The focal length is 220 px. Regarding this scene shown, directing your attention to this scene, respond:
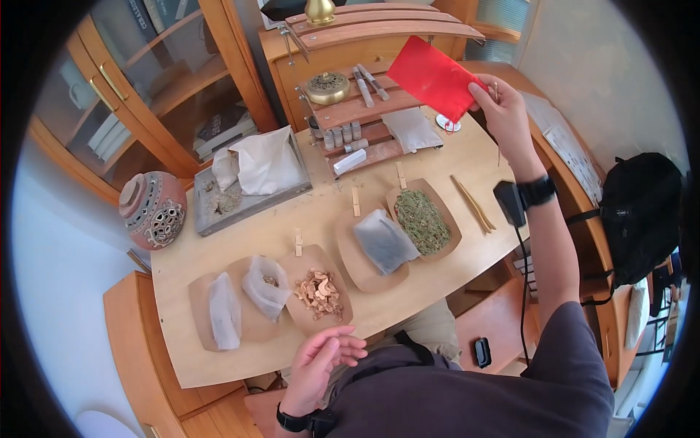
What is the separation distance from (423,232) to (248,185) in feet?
1.329

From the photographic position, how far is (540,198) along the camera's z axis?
0.736ft

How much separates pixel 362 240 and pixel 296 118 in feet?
1.643

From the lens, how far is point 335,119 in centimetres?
33.8

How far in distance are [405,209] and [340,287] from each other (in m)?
0.209

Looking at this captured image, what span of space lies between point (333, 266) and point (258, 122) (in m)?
0.595

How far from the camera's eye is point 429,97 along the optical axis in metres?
0.288

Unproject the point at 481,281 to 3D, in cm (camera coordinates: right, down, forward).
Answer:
(73.5, 31.2, 111.8)

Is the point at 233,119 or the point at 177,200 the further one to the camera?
the point at 233,119

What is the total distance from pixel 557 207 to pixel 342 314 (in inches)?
16.02

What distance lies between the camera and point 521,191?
0.242 m

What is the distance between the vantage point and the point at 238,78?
1.554ft

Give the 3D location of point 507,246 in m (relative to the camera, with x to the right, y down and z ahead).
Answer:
(0.372, 0.047, 0.448)

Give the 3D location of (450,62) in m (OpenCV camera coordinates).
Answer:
(0.141, -0.241, 0.239)

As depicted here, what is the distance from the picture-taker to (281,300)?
0.371 meters

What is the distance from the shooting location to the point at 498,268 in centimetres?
119.4

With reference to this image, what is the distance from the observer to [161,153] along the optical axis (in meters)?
0.524

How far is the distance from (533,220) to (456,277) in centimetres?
21.4

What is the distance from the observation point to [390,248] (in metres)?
0.411
